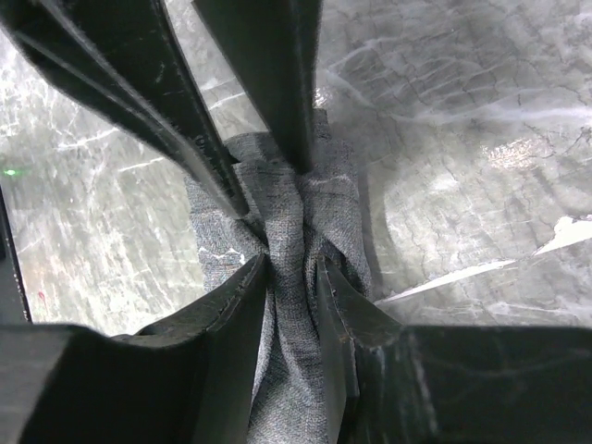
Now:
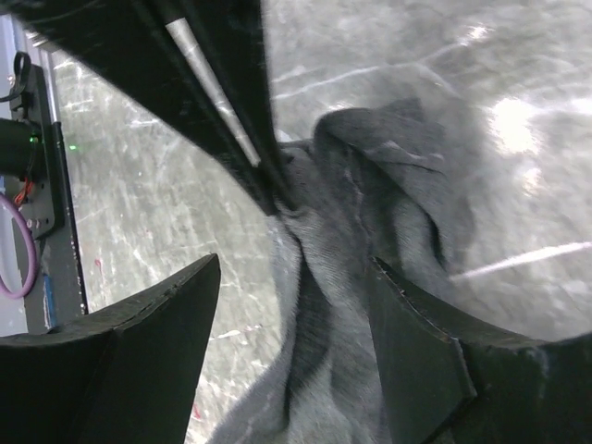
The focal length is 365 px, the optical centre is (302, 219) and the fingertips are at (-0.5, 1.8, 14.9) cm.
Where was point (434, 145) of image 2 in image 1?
[339, 166]
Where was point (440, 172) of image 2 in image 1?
[346, 195]
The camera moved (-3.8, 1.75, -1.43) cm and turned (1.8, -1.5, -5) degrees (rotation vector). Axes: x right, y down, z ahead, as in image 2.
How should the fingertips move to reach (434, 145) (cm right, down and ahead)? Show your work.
Same point in image 1: (339, 166)
Lens distortion: small
With the camera's turn undone = (339, 166) rotated by (-1.8, 1.5, 5) degrees = (352, 181)
Parallax in x = 352 − 434 = -82 px
Pixels from centre = 352 − 302 = 50 px
Depth = (focal length × move right − pixels from centre × move ahead) / parallax = (365 × (-3.8) − 50 × (-1.43)) / (-82) = (-1387 − (-71.5)) / (-82) = -1315.5 / (-82) = 16.0 cm
Right of the camera = (x − centre x) × depth / focal length = (434 − 302) × 16.0 / 365 = 5.8 cm
Down from the camera = (y − centre y) × depth / focal length = (145 − 219) × 16.0 / 365 = -3.2 cm
Offset = (right, down, depth) − fingertips = (5.8, -3.2, 16.0) − (-0.5, 1.8, 14.9) = (6.3, -5.0, 1.1) cm
Between the fingers? no
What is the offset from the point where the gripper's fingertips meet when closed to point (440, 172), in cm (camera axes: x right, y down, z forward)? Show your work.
Same point in image 1: (346, 195)
Lens distortion: small
With the camera's turn undone = (346, 195) rotated by (-1.8, 1.5, 5) degrees = (357, 211)
Parallax in x = 357 − 440 = -83 px
Pixels from centre = 357 − 302 = 55 px
Depth = (focal length × move right − pixels from centre × move ahead) / parallax = (365 × (-3.8) − 55 × (-1.43)) / (-83) = (-1387 − (-78.65)) / (-83) = -1308.35 / (-83) = 15.8 cm
Right of the camera = (x − centre x) × depth / focal length = (440 − 302) × 15.8 / 365 = 6.0 cm
Down from the camera = (y − centre y) × depth / focal length = (172 − 219) × 15.8 / 365 = -2.0 cm
Offset = (right, down, depth) − fingertips = (6.0, -2.0, 15.8) − (-0.5, 1.8, 14.9) = (6.5, -3.8, 0.9) cm
Between the fingers? no
